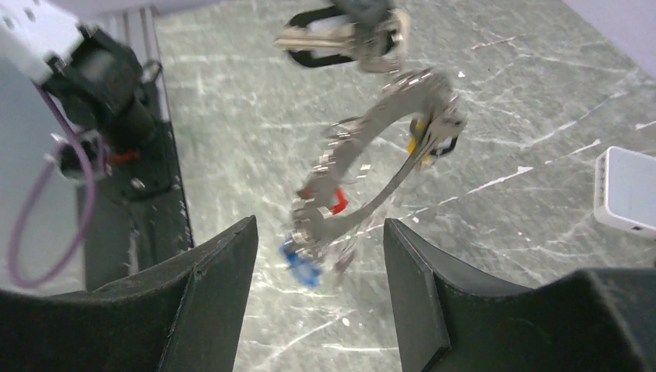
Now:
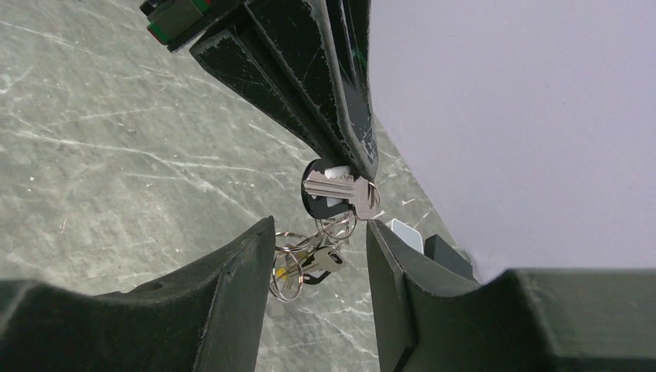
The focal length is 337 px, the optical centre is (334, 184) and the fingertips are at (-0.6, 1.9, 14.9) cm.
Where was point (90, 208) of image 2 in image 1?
[300, 167]
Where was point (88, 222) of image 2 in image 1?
[300, 176]
